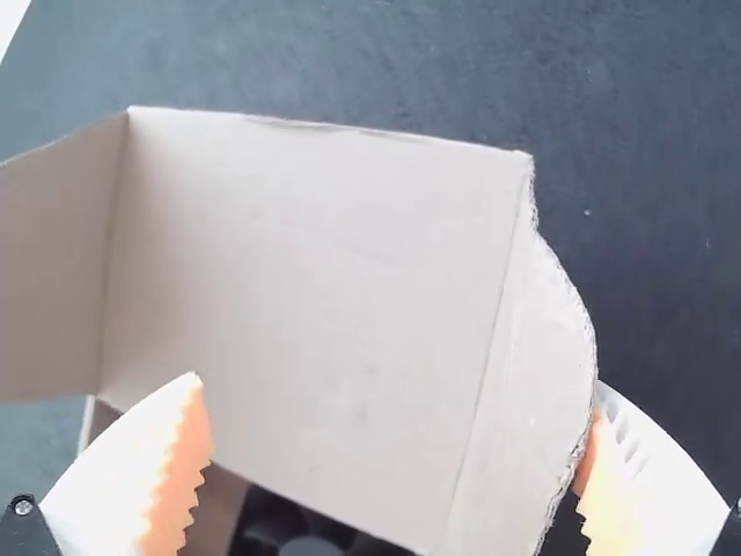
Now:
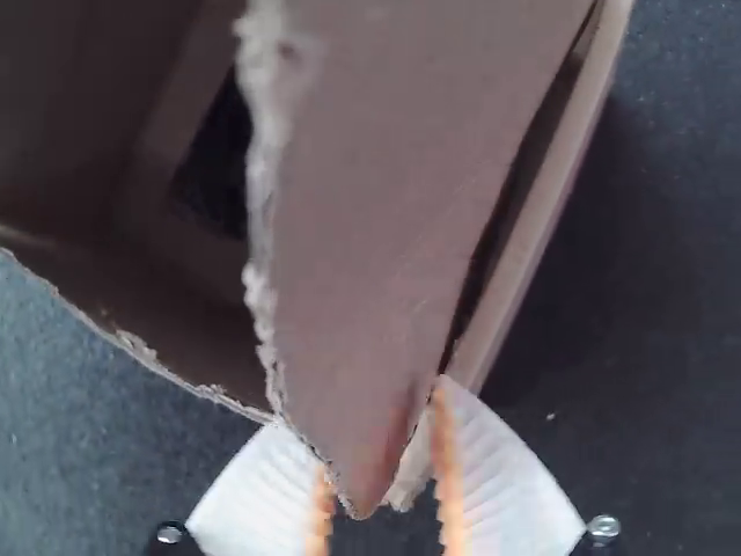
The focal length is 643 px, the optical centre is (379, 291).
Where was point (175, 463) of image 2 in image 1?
out of view
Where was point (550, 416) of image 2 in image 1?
out of view
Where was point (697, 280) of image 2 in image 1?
out of view
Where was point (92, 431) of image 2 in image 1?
out of view
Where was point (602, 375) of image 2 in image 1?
out of view
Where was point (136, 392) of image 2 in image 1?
out of view
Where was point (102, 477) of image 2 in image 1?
out of view
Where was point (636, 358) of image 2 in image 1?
out of view
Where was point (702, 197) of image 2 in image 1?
out of view
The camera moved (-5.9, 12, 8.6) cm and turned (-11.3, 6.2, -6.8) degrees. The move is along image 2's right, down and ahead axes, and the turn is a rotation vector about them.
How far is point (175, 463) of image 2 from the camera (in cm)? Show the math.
Same point in image 1: out of view, so can't triangulate
Depth ≈ 23.5 cm
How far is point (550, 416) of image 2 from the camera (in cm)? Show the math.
Same point in image 1: out of view, so can't triangulate
Depth ≈ 20.3 cm
